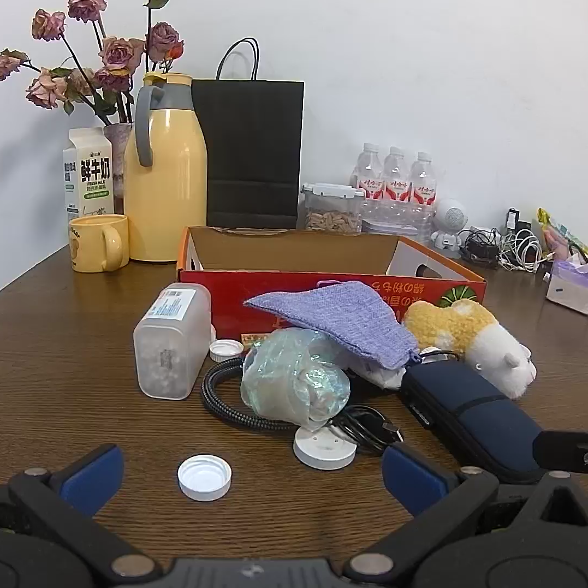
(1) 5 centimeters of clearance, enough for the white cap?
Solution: yep
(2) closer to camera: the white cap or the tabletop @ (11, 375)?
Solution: the white cap
